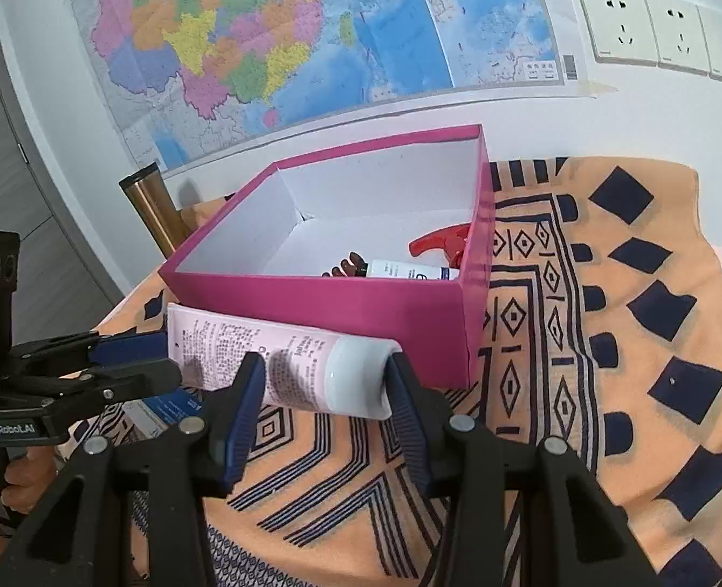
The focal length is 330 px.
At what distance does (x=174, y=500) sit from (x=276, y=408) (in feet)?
0.716

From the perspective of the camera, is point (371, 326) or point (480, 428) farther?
point (371, 326)

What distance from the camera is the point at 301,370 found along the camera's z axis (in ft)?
0.413

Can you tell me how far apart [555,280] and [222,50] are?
536mm

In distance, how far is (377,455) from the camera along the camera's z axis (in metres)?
0.205

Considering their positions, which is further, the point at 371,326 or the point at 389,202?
the point at 389,202

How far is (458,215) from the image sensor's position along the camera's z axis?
37.8 centimetres

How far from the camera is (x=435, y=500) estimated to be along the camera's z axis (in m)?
0.169

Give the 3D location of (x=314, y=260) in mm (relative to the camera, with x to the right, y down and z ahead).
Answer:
(-57, -41, 407)

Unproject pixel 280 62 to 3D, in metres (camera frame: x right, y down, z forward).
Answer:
(-0.103, -0.318, 0.367)

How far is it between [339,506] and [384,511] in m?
0.030

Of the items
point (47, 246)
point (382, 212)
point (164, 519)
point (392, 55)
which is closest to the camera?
point (164, 519)

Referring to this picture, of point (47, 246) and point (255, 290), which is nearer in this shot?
point (255, 290)

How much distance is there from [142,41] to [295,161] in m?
0.441

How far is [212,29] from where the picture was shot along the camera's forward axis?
13.76 inches

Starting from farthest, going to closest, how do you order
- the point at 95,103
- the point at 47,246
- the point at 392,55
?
the point at 47,246 > the point at 95,103 > the point at 392,55

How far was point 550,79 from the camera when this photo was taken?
0.258m

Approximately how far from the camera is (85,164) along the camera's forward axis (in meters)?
0.786

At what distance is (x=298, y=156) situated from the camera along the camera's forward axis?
16.22 inches

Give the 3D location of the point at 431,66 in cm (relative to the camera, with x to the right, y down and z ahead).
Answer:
(8.8, -25.5, 30.8)

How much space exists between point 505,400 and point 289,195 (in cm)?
39.7

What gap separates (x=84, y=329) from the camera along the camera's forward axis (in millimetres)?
1106
